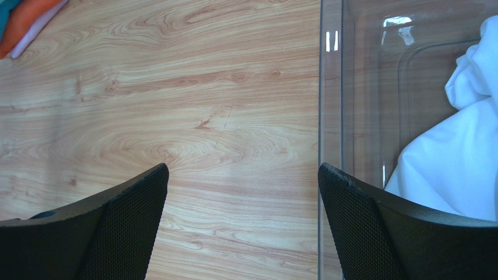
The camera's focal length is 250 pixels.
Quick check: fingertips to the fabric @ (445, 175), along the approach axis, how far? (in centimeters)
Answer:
2.0 centimeters from the fingertips.
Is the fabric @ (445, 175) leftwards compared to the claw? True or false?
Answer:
false
